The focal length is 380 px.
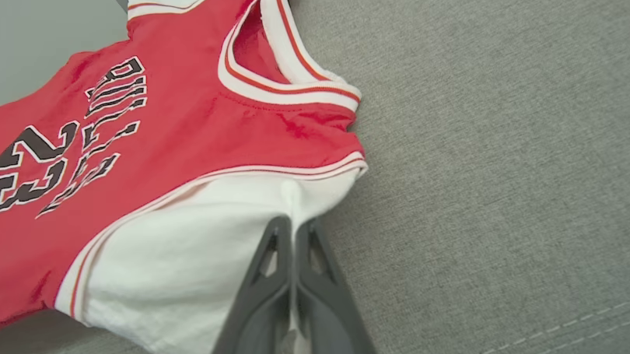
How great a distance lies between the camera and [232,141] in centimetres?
21.5

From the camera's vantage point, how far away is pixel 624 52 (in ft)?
0.620

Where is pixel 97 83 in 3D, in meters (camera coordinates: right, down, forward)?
(-0.191, -0.083, 0.326)

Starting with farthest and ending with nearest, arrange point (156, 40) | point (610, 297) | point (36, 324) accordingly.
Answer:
point (156, 40), point (36, 324), point (610, 297)

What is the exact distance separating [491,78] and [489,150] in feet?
0.145

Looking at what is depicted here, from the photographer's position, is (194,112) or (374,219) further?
(194,112)

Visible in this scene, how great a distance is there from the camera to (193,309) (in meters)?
0.133

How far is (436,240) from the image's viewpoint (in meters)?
0.172

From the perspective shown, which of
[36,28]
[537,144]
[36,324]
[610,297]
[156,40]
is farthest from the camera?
[36,28]

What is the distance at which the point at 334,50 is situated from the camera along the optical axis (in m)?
0.260

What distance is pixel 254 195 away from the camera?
0.134m

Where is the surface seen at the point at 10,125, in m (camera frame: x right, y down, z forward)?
(-0.298, -0.051, 0.350)

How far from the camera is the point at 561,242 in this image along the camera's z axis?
0.157 meters

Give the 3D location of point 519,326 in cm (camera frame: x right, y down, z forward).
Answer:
(7.8, 5.7, 15.1)

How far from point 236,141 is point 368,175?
0.075 metres

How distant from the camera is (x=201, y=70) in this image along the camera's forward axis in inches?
10.80

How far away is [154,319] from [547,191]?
0.167 m

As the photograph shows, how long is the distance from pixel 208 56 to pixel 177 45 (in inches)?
1.80

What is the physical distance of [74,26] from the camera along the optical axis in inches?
27.99

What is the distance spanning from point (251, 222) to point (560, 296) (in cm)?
12.0

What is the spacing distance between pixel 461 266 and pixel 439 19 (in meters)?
0.156

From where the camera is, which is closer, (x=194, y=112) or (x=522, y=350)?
(x=522, y=350)

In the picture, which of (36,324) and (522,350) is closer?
(522,350)
